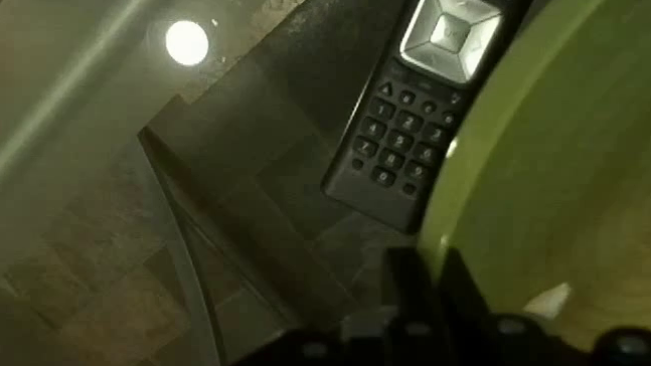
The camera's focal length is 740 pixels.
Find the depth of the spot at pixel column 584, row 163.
About 7.5 in.

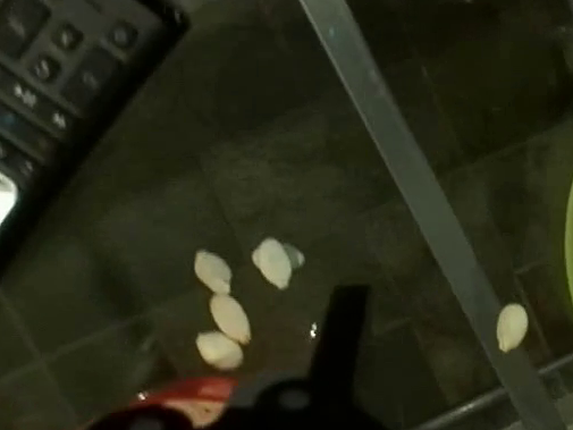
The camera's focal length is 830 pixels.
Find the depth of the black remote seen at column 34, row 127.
About 11.8 in.

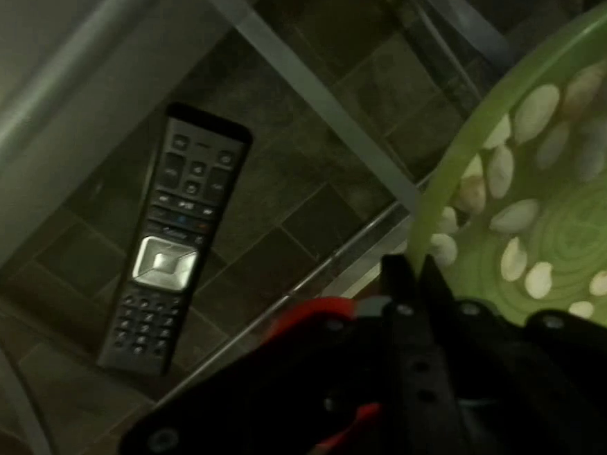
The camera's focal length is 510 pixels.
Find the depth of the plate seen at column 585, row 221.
About 8.4 in.

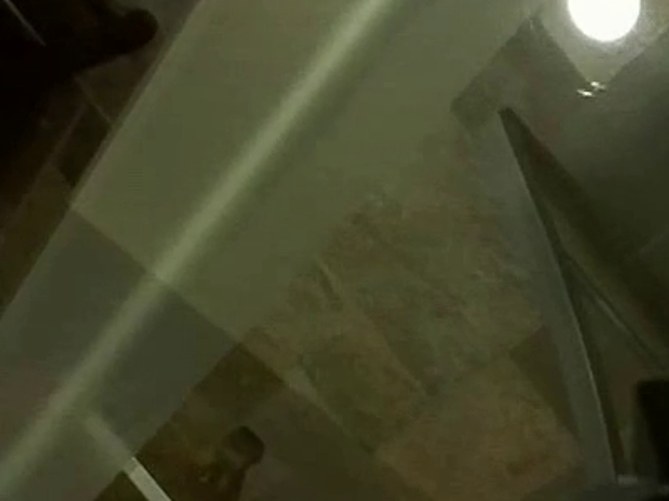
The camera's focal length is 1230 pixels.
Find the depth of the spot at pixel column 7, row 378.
About 26.3 in.

